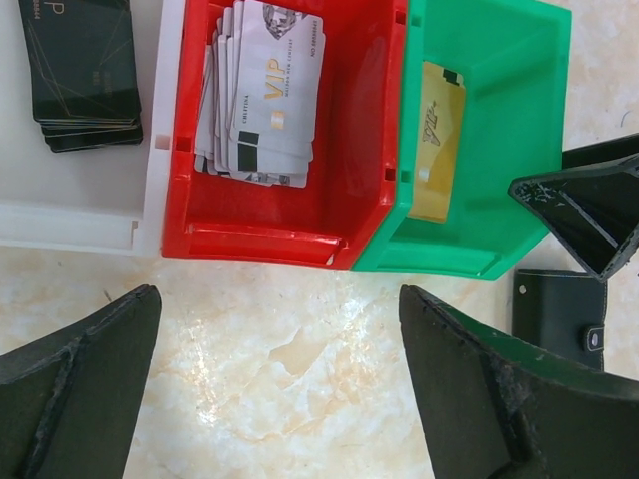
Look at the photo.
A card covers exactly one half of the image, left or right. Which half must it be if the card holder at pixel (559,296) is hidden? Right
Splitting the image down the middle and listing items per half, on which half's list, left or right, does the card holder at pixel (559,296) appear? Right
